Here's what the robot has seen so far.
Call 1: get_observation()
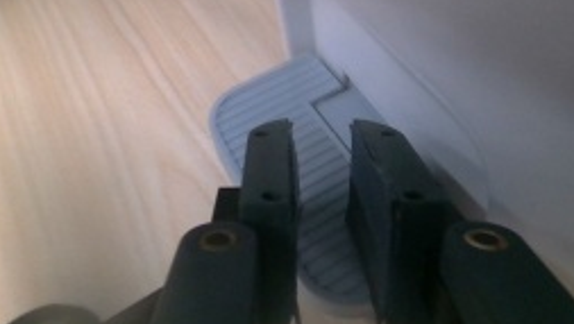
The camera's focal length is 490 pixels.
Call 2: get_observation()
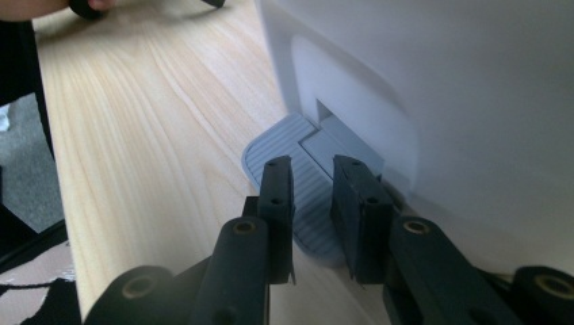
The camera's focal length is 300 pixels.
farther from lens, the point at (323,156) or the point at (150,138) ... point at (150,138)
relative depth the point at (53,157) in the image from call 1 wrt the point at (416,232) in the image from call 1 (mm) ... 93
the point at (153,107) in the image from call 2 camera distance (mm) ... 189
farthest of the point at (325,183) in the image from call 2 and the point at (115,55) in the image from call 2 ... point at (115,55) in the image from call 2
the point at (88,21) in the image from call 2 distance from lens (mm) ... 279
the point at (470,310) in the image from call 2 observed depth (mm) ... 49
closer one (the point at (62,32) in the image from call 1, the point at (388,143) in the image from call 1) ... point at (388,143) in the image from call 1
